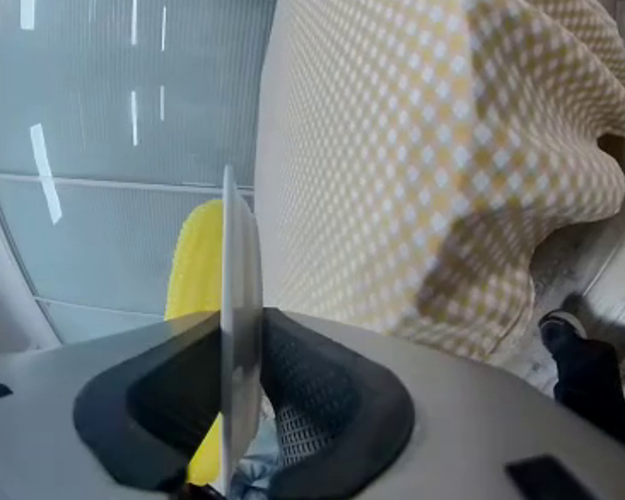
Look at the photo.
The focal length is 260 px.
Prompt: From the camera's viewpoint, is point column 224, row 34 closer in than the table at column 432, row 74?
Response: No.

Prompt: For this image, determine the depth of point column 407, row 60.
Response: Around 165 mm.

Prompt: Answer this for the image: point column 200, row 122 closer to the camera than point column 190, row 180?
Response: Yes.

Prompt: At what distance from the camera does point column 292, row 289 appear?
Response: Around 471 mm.

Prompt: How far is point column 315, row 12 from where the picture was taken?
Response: Around 321 mm.

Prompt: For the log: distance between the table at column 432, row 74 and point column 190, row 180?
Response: Around 1211 mm.

